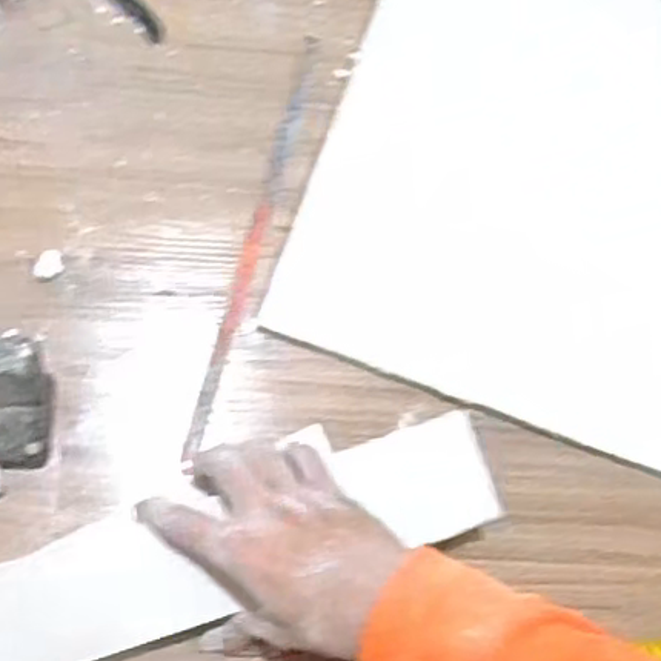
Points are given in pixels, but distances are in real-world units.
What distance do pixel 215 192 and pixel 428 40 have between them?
17.9 cm

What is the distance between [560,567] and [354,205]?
0.865 ft

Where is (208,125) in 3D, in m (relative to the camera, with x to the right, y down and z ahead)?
(-0.082, -0.134, 0.636)

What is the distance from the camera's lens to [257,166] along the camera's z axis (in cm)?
62.9

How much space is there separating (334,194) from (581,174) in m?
0.166

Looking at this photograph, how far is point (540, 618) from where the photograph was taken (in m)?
0.415

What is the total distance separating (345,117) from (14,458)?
306mm

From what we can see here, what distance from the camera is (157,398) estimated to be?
57.7cm

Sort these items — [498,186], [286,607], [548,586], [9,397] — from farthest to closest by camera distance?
[498,186] > [548,586] > [9,397] > [286,607]

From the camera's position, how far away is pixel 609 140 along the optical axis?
2.202ft

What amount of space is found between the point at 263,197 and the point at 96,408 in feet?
0.576

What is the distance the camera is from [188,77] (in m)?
0.644

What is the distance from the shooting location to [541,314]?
626 mm

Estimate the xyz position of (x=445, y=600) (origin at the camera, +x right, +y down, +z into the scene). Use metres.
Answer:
(0.052, 0.124, 0.426)

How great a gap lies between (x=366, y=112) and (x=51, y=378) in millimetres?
269

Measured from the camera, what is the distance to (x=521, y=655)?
1.319ft

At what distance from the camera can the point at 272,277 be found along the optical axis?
0.605 m

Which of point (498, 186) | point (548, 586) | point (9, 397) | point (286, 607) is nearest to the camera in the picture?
point (286, 607)

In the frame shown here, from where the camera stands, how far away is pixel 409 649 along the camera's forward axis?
16.32 inches

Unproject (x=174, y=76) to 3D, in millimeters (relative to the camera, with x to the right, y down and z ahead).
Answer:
(-106, -168, 643)

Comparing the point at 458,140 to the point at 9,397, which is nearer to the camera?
the point at 9,397

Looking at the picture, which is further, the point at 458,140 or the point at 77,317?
the point at 458,140

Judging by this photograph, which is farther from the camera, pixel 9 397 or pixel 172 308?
pixel 172 308
